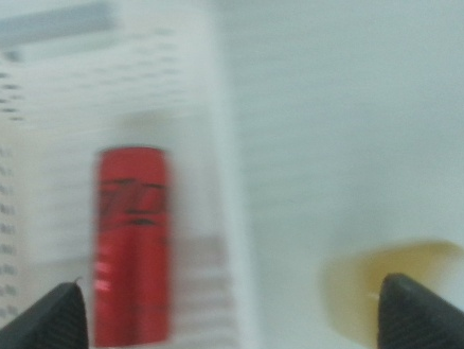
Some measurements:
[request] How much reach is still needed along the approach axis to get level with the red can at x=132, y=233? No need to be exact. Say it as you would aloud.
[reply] one hundred eighty-six millimetres
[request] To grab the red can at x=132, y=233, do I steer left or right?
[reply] left
